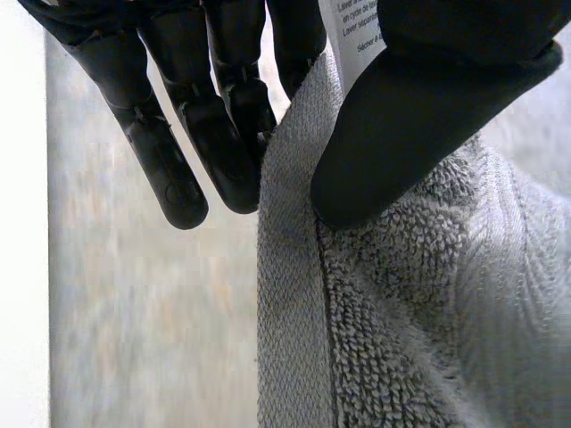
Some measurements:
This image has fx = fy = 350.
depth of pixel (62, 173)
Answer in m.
Roughly 0.620 m
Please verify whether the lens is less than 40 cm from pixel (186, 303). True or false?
False
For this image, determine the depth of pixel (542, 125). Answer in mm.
Roughly 694 mm
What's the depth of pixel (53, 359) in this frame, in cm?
Roughly 51.7 cm
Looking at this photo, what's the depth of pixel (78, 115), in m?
Roughly 0.664 m
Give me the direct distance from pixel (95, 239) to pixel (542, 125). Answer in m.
Roughly 0.869 m
